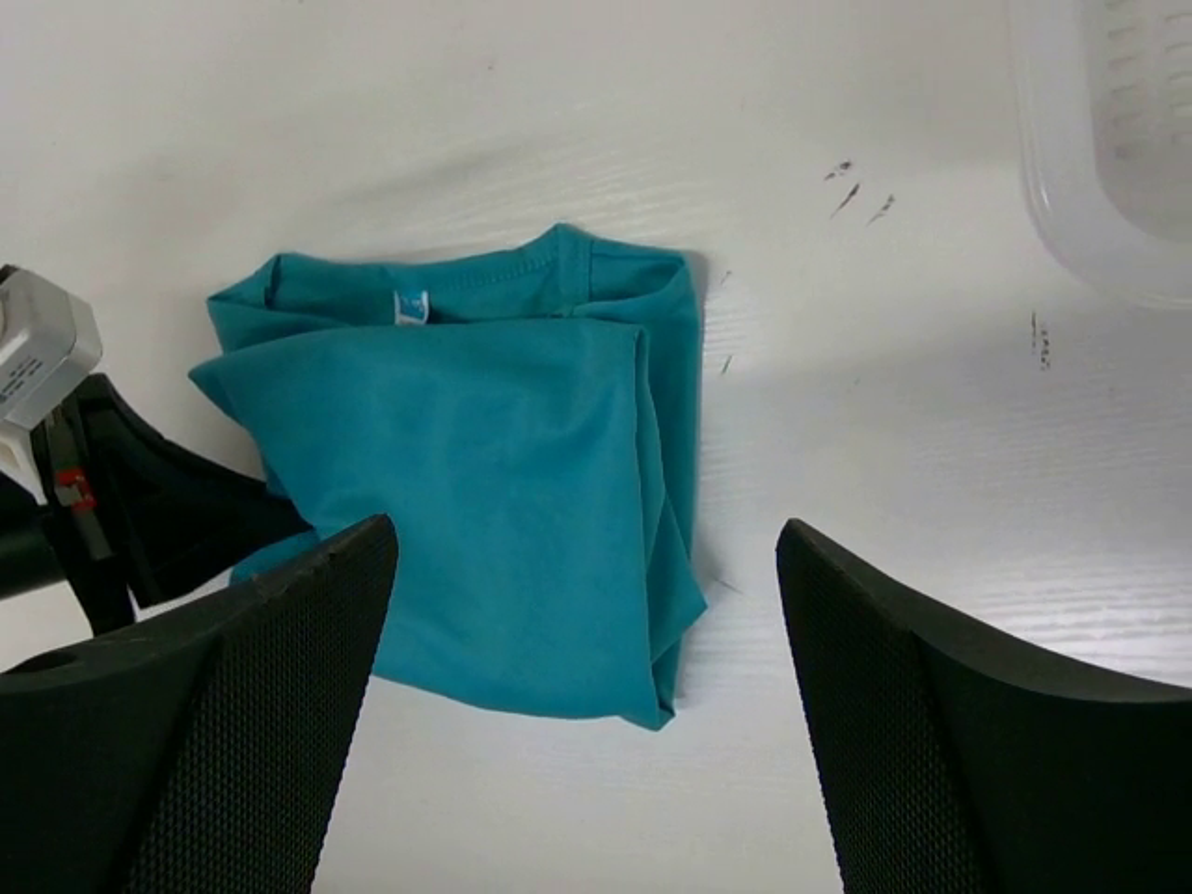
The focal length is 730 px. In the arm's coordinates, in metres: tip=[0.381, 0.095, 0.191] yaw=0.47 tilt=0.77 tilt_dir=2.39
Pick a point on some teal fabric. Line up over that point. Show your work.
Teal fabric: at (518, 429)
Where the gripper would land: (732, 425)
Error right in the image ≈ -0.080 m
Error up in the image ≈ 0.001 m
Image right, in the arm's axes = (cos(yaw), sin(yaw)) = (cos(0.47), sin(0.47)) = (0.892, 0.453)
Image up, in the arm's axes = (-sin(yaw), cos(yaw)) = (-0.453, 0.892)
Move = error right × image right + error up × image up = -0.080 × (0.892, 0.453) + 0.001 × (-0.453, 0.892) = (-0.072, -0.035) m
New position = tip + move = (0.381, 0.095) + (-0.072, -0.035) = (0.309, 0.060) m
Length of the move = √((-0.072)² + (-0.035)²) = 0.080 m
Already lined up (within 0.02 m)? 0.080 ≥ 0.02, so no
